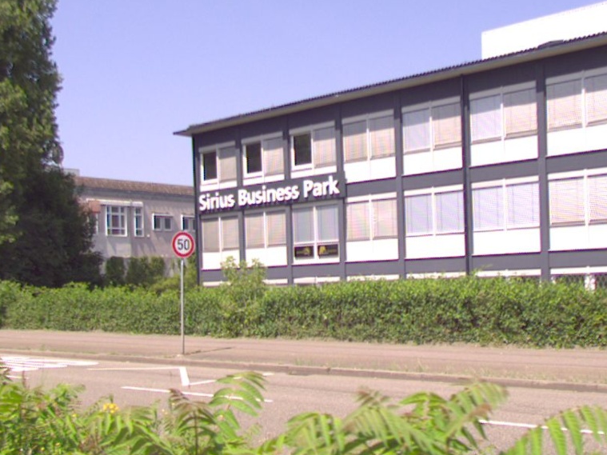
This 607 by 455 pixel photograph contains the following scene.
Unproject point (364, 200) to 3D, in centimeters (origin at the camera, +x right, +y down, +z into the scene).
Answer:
(272, -116, 3606)

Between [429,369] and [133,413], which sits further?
[429,369]

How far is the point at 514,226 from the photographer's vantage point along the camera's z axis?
1237 inches

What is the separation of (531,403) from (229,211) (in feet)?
104

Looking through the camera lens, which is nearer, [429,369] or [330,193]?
[429,369]

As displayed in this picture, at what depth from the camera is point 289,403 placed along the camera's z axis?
35.8 feet

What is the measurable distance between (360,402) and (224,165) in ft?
105

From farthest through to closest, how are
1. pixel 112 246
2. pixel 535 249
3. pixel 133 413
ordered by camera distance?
pixel 112 246 > pixel 535 249 > pixel 133 413

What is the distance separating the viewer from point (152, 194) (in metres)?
75.4

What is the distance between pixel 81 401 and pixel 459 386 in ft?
19.4

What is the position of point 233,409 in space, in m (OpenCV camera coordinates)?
(-0.92, 2.35, 10.42)

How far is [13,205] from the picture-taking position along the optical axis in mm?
41295

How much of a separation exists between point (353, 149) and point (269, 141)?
5239 millimetres

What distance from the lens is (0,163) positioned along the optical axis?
37180 mm

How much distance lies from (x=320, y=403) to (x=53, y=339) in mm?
17414

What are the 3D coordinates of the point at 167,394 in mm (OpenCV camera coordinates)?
(-2105, 2514, 12205)

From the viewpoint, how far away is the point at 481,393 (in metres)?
11.8

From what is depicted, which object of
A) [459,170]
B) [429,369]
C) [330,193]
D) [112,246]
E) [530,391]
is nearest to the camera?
[530,391]

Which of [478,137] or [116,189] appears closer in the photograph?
[478,137]

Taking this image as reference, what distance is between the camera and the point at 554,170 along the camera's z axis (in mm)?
30307

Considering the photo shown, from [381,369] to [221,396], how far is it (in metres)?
3.61

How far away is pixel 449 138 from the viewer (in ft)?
110

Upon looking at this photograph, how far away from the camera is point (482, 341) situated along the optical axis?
58.3ft
